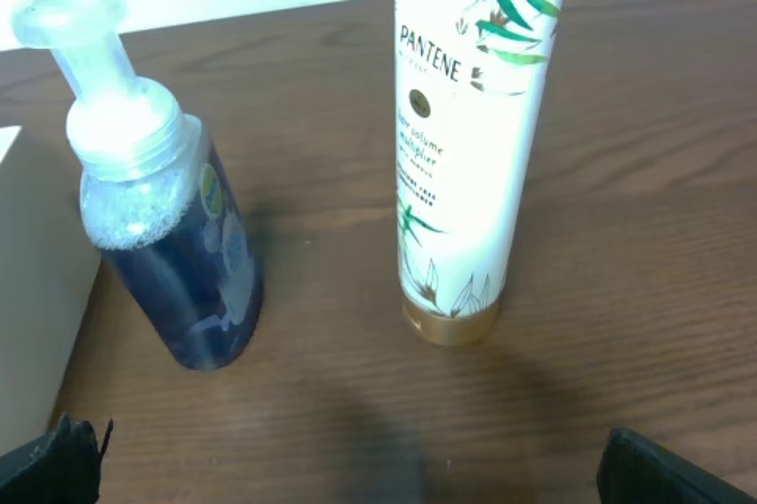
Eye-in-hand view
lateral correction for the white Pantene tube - right
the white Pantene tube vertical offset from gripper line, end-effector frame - 7.1 cm up
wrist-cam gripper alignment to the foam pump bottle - 7.1 cm to the left and 1.8 cm up
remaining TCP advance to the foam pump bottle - 11.1 cm
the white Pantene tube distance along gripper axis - 8.1 cm
